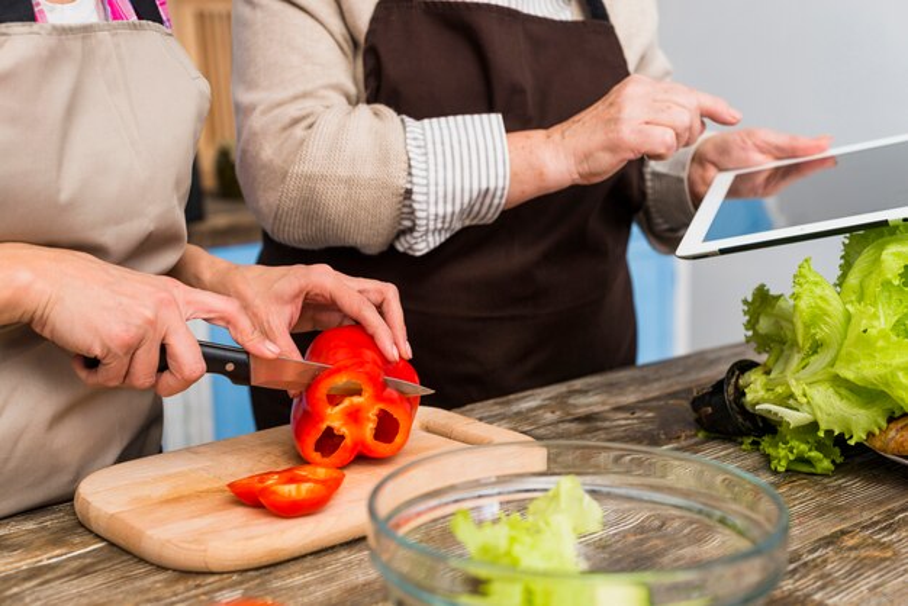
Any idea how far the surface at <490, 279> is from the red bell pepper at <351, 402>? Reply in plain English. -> The Euclidean distance from the surface at <490, 279> to the red bell pepper at <351, 402> measures 0.34 m.
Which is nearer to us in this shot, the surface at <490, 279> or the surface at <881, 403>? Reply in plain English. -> For the surface at <490, 279> versus the surface at <881, 403>, closer to the camera is the surface at <881, 403>.
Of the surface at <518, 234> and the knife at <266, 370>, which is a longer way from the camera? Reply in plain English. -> Depth comparison of the surface at <518, 234> and the knife at <266, 370>: the farther is the surface at <518, 234>.
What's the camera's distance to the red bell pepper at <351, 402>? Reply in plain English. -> Measured from the camera, the red bell pepper at <351, 402> is 1.17 m away.
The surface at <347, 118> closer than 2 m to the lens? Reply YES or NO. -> YES.
